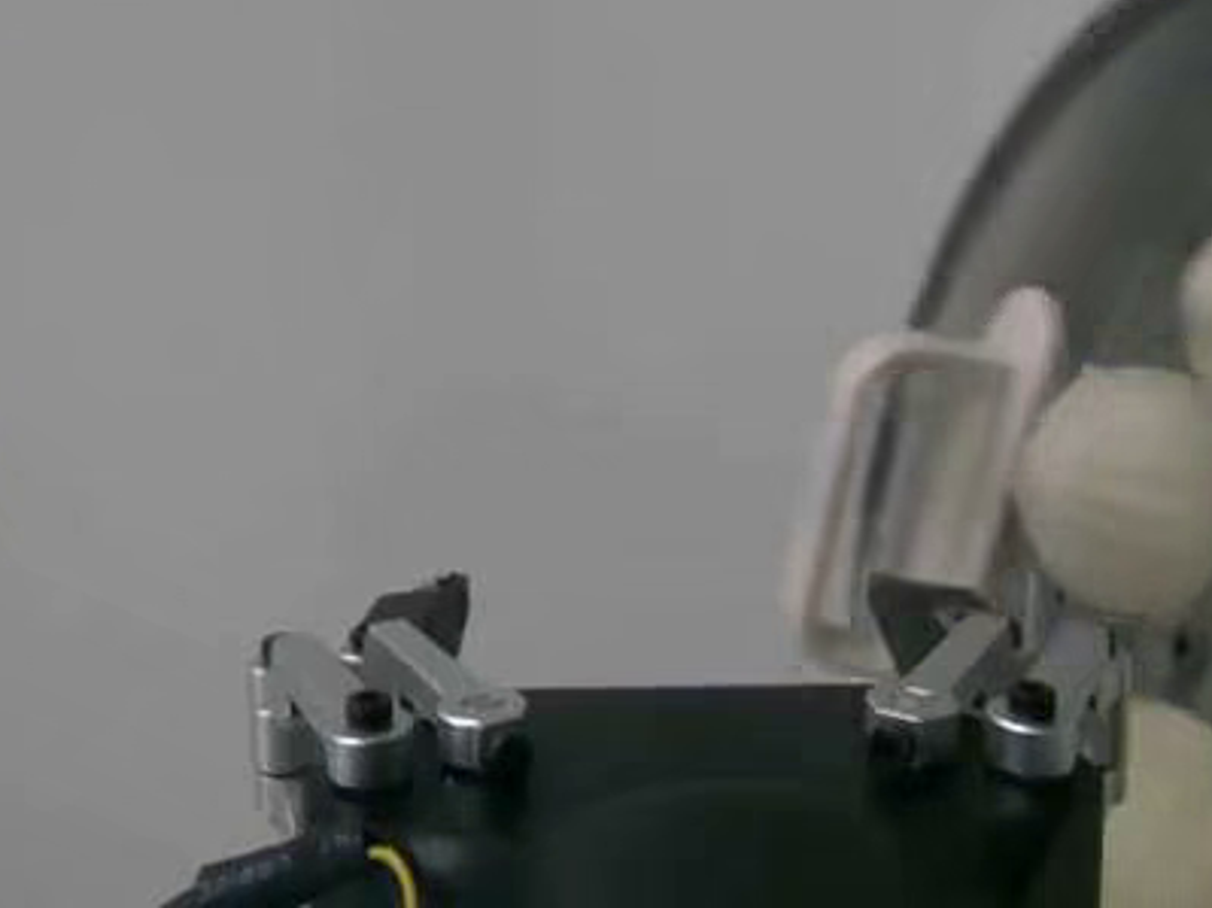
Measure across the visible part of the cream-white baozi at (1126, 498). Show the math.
True size ≈ 7.4 cm
Edge pixels: (1078, 595), (1187, 378)
Apparent size = sqrt((1187 - 1078)^2 + (595 - 378)^2) = 243 px
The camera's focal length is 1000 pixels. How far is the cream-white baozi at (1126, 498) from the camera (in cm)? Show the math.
Depth = focal length * true size / apparent size = 1000 * 7.4 / 243 = 30.5 cm
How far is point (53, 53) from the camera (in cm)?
51.4
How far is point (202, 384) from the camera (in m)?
0.540
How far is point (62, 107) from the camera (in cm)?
51.7
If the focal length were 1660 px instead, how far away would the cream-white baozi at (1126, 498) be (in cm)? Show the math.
Depth = focal length * true size / apparent size = 1660 * 7.4 / 243 = 50.6 cm
